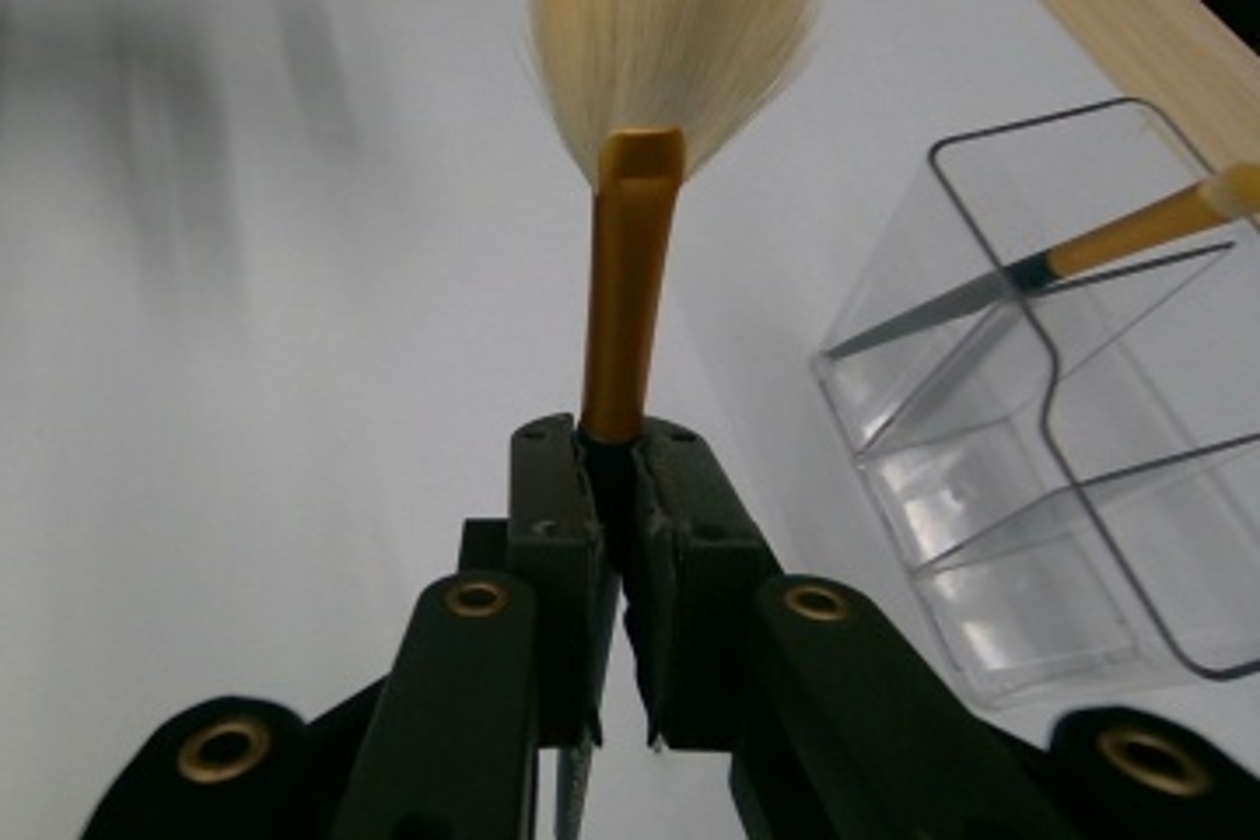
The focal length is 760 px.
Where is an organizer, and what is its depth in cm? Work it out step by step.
Position in the image: (1051, 505)
Edge pixels: (1017, 124), (1085, 690)
Span in the image = √((1085 - 1017)² + (690 - 124)²) = 570 px
Real span ≈ 13.5 cm
Distance from the camera = focal length · real span / span in the image = 760 · 13.5 / 570 = 18.0 cm
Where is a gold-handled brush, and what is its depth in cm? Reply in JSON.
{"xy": [663, 68], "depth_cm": 7.7}
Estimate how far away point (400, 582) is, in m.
0.24
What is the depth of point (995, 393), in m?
0.18
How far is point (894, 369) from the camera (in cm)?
22.0
